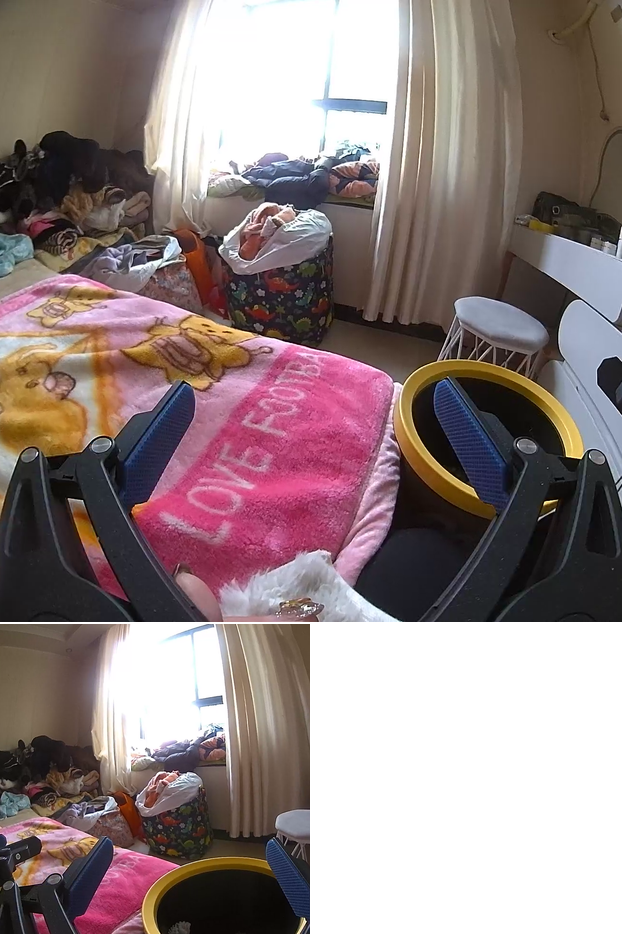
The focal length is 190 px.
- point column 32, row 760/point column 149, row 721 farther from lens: Point column 149, row 721
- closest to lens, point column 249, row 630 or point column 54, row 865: Point column 54, row 865
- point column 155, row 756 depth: 192.9 cm
